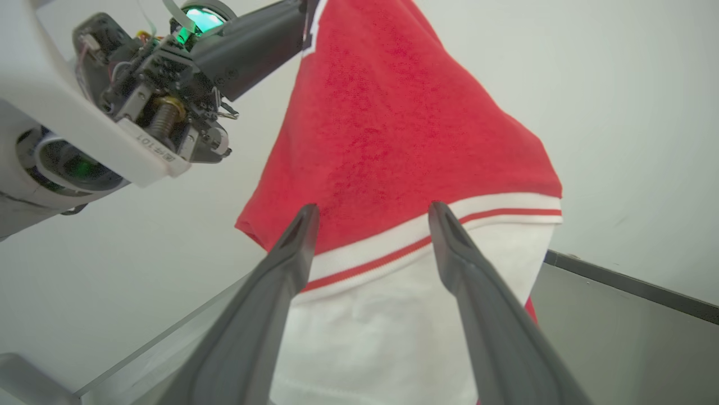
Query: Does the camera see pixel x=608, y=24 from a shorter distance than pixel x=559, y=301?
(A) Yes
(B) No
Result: A
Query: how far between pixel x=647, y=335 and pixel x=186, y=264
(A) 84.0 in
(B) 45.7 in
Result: B
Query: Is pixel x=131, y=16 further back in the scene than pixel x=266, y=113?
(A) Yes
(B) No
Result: B
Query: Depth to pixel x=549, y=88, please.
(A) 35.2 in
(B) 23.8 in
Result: B
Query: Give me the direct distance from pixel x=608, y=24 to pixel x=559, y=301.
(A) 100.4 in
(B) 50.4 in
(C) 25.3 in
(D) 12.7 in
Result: C
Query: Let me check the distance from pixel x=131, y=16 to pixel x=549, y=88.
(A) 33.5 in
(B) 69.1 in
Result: A
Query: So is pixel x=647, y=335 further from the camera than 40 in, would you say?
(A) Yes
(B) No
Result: B
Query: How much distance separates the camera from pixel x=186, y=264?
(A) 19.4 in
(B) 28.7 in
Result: B
